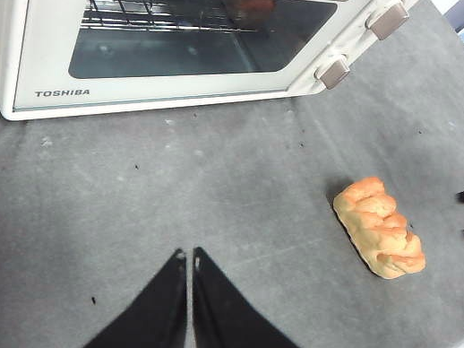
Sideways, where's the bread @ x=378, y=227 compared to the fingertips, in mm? 189 to the right
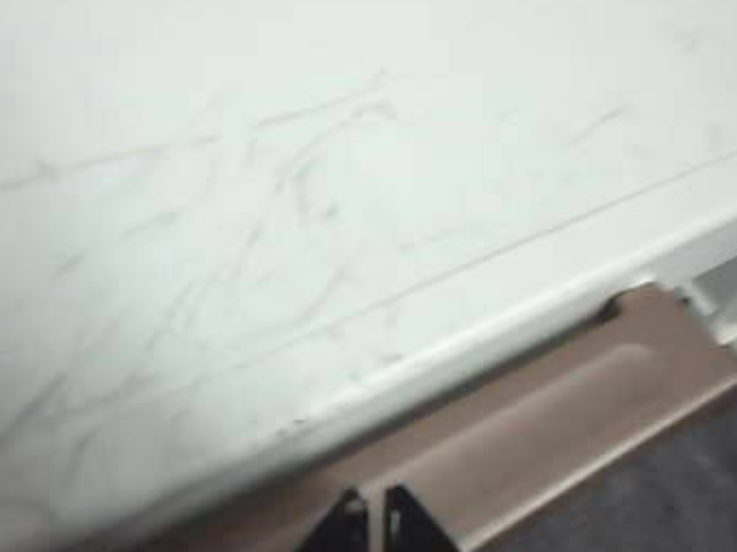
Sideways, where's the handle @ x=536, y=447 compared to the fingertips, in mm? 27 to the right
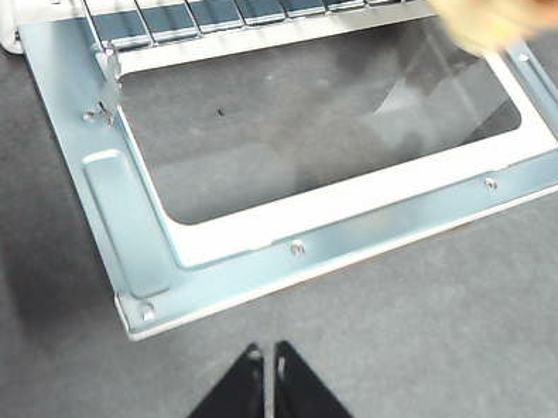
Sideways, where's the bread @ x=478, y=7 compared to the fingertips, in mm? 87 to the right
